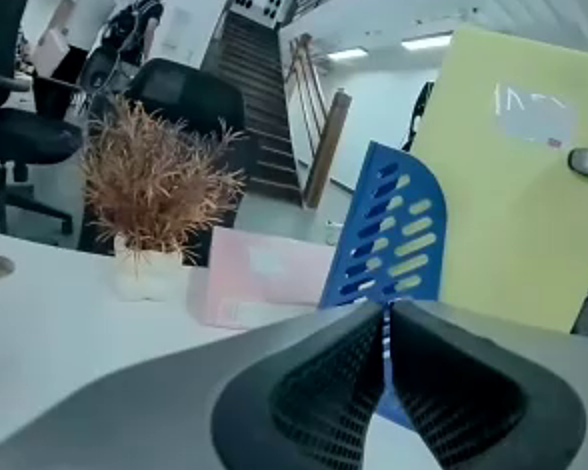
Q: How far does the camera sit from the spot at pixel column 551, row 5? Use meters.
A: 1.446 m
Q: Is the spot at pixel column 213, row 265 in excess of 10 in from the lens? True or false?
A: True
